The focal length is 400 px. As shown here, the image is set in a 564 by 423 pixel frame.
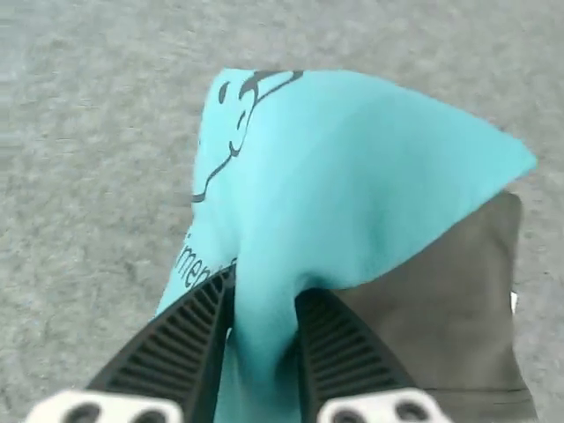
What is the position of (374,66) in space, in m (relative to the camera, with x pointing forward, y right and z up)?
(0.335, 0.070, 0.123)

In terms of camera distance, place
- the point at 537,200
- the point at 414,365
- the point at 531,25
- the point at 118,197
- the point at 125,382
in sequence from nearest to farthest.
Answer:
1. the point at 125,382
2. the point at 414,365
3. the point at 118,197
4. the point at 537,200
5. the point at 531,25

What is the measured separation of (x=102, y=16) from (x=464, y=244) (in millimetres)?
329

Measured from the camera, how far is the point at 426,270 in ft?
0.87

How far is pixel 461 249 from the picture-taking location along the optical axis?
0.27 meters

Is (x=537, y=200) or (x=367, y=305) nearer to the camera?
(x=367, y=305)

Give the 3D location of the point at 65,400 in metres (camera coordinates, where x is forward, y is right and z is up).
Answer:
(0.072, -0.041, -0.034)

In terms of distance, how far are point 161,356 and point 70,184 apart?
0.23m

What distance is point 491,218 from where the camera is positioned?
28.0cm

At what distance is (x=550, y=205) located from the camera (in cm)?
31.7

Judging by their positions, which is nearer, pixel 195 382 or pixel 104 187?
pixel 195 382

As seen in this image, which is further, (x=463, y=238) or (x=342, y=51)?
(x=342, y=51)

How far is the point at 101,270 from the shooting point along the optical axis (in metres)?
0.27

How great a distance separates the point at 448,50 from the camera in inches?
13.74

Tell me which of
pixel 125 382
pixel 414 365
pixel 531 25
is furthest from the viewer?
pixel 531 25

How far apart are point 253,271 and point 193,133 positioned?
0.689 feet

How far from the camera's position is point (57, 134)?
0.29 m

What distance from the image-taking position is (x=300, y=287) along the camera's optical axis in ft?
0.39

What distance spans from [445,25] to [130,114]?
281mm

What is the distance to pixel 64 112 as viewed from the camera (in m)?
0.29

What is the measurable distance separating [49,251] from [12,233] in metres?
0.03

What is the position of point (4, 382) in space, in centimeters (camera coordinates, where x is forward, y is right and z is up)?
(24.0, -17.4, -10.3)

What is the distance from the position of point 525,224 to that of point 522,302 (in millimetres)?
61
